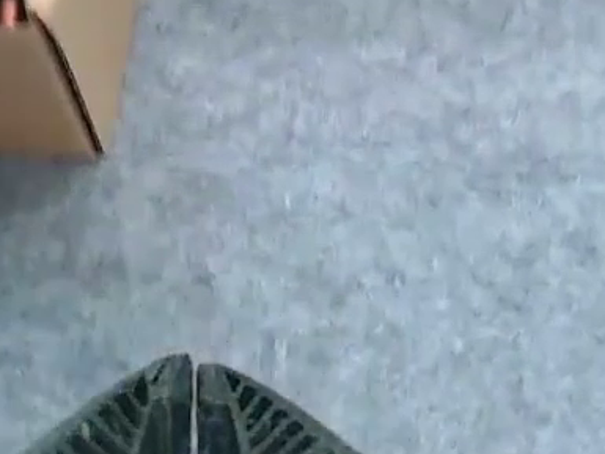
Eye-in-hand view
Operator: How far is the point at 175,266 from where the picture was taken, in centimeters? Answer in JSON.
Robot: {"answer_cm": 19.9}
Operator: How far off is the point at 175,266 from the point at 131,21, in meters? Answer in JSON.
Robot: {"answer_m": 0.085}
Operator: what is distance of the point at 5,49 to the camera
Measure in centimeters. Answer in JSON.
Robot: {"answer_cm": 17.7}
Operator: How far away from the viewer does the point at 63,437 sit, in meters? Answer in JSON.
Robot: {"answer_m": 0.101}
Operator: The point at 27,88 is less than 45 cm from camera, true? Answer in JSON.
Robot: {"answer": true}
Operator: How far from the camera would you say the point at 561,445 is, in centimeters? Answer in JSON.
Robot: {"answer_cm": 18.2}
